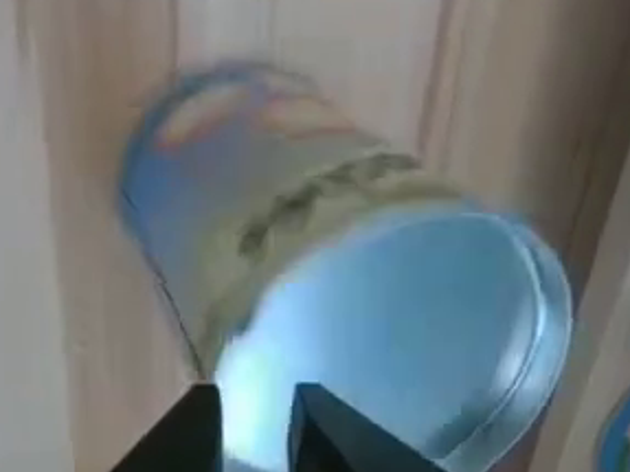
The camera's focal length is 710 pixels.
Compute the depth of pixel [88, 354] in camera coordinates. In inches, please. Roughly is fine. 8
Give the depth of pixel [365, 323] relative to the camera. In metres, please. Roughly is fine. 0.12
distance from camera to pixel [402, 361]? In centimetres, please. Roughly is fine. 13
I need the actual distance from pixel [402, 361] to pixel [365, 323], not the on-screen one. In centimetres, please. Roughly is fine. 1
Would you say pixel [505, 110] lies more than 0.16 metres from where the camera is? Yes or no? Yes.
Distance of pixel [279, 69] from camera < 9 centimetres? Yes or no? No.
